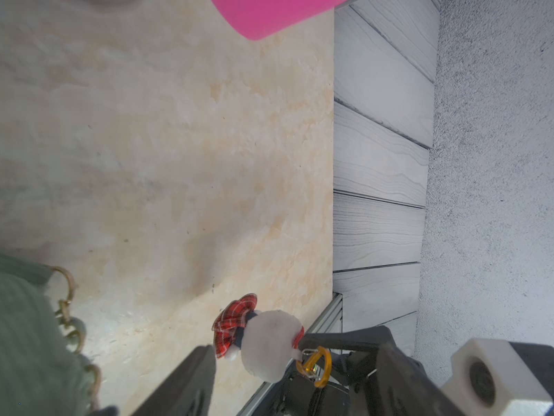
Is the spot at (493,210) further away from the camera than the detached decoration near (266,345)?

yep

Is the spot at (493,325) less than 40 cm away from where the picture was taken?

nope

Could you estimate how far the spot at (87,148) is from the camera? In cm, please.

18.6 cm

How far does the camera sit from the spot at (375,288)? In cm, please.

62.5 cm

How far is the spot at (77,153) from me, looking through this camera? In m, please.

0.181 m

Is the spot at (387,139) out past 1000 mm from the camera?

nope

